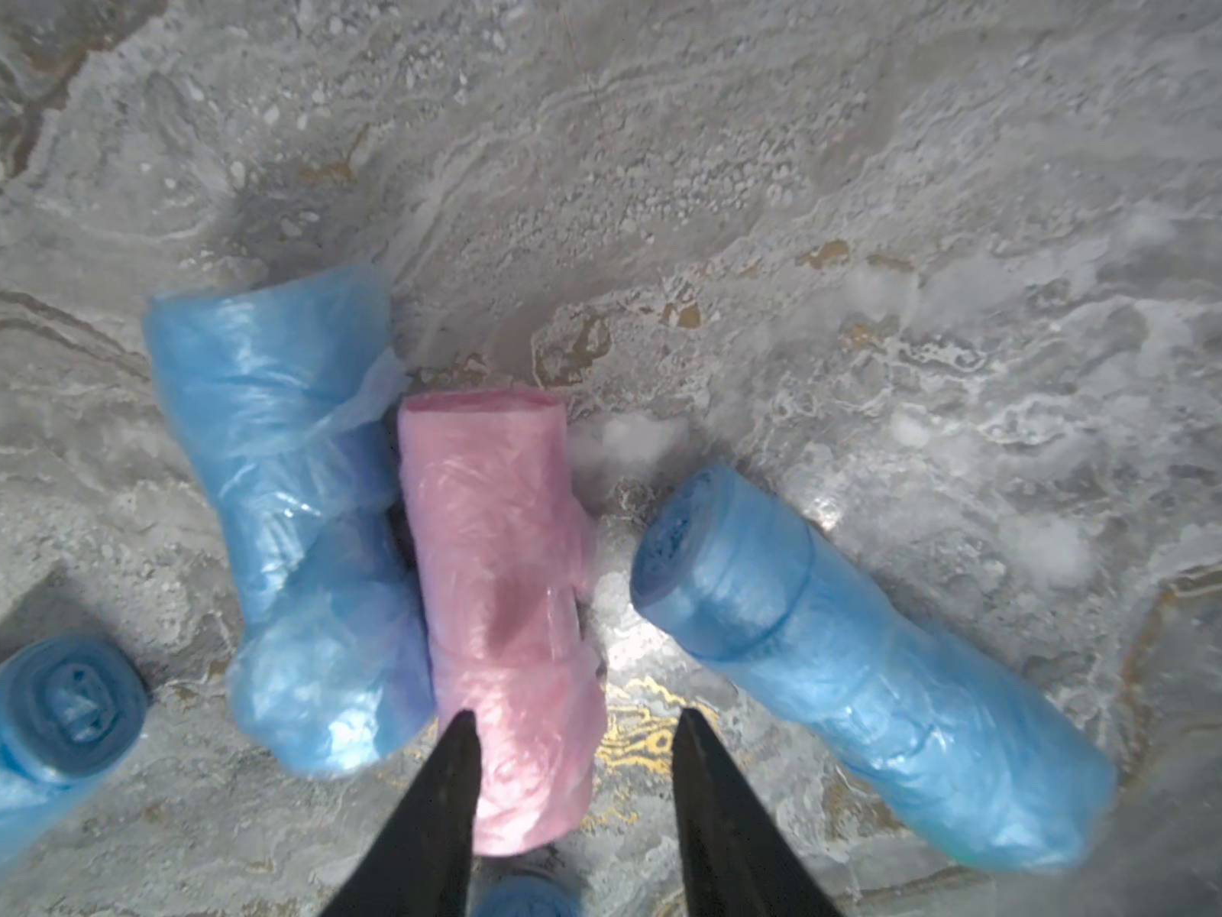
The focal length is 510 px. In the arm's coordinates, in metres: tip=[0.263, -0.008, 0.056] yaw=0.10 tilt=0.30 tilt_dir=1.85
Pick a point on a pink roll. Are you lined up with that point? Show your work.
Pink roll: pixel (499, 523)
Where the gripper would land: (591, 656)
Offset right in the picture: about -0.019 m
Offset up in the picture: about 0.033 m
Picture right, in the arm's axes = (cos(yaw), sin(yaw)) = (cos(0.10), sin(0.10)) = (0.995, 0.100)
Picture up, in the arm's axes = (-sin(yaw), cos(yaw)) = (-0.100, 0.995)
Move = offset right * picture right + offset up * picture up = -0.019 * (0.995, 0.100) + 0.033 * (-0.100, 0.995) = (-0.022, 0.031) m
Target = tip + move = (0.263, -0.008) + (-0.022, 0.031) = (0.241, 0.023) m
Distance to move = sqrt((-0.022)^2 + 0.031^2) = 0.038 m
Lined up (within 0.02 m)? 0.038 >= 0.02, so no
